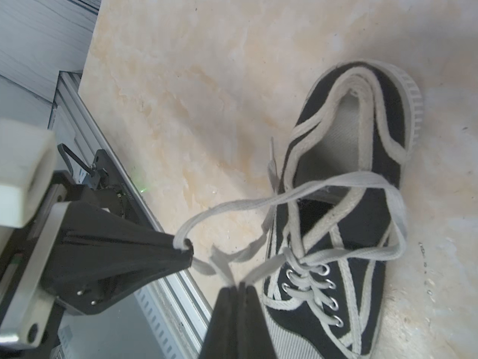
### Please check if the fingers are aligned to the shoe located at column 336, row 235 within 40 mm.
no

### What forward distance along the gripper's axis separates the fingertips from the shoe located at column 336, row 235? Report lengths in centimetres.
4.6 cm

